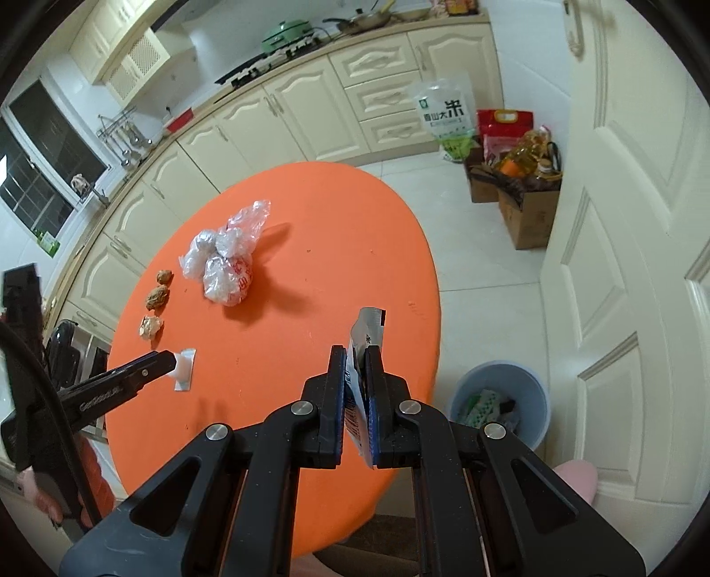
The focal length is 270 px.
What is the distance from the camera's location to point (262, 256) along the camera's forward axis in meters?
0.30

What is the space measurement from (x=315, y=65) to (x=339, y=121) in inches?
14.77

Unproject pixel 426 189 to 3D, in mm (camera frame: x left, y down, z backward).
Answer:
(-375, -489, -1302)

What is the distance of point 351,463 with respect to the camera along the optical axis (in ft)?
0.50

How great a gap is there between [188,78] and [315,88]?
136.5 centimetres

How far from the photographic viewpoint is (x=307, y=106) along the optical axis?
127.9cm

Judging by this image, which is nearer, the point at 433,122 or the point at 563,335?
the point at 563,335

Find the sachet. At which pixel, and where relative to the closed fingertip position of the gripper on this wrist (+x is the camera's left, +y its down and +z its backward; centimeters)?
[185,369], offset (18.6, 5.5, -12.5)

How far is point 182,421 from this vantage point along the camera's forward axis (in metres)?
0.22

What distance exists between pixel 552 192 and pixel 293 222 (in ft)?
2.71

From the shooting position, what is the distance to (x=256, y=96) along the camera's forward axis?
48.30 inches

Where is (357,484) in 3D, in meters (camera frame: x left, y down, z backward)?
(-0.003, 0.126, -0.142)

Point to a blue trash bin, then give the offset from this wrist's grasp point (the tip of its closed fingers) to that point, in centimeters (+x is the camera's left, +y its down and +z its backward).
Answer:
(502, 400), offset (-42.6, 29.0, -52.4)

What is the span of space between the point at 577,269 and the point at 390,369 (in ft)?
2.02

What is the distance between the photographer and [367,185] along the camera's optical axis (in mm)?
303

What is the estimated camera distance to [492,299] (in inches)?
35.10

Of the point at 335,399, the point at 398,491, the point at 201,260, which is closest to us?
the point at 335,399

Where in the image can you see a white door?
[630,266]

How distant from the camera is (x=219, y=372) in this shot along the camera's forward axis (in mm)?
234

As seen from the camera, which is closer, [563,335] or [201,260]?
[201,260]
